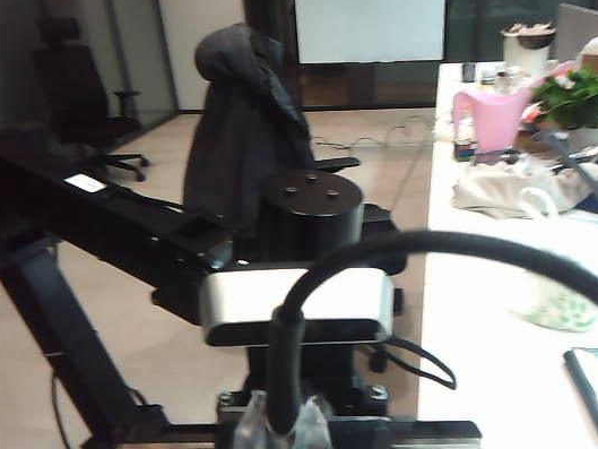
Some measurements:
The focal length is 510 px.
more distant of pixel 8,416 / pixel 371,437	pixel 8,416
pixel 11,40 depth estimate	12.1 ft
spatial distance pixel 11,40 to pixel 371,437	13.9 ft
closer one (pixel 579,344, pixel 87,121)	pixel 579,344
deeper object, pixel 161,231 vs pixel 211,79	pixel 211,79
